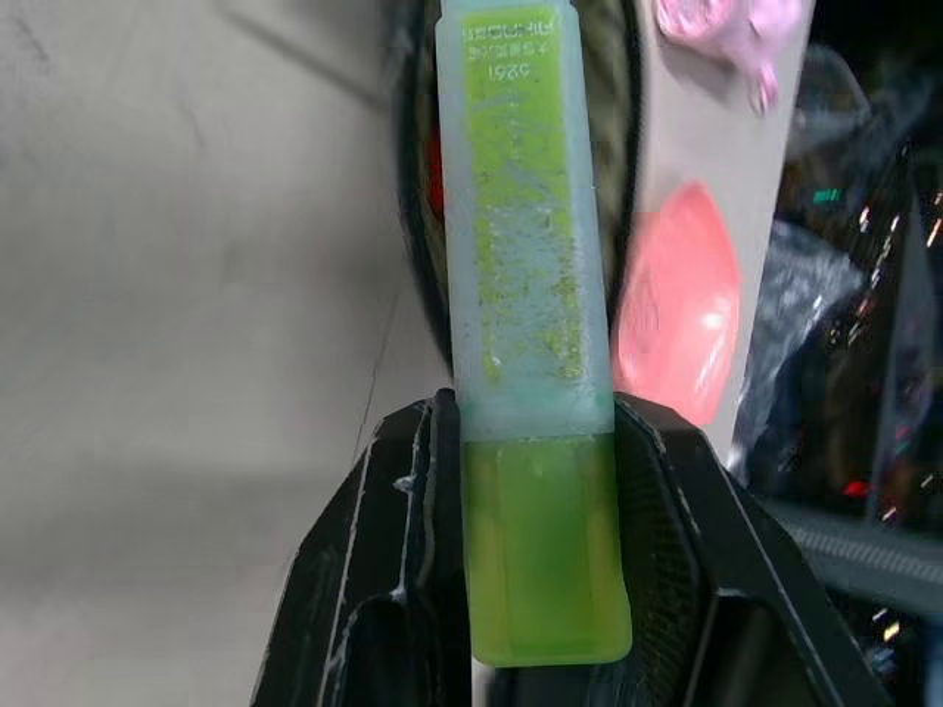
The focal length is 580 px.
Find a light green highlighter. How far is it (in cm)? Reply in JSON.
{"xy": [548, 604], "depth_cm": 8.6}
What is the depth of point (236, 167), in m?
0.174
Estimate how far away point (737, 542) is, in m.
0.061
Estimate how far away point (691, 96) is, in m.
0.392
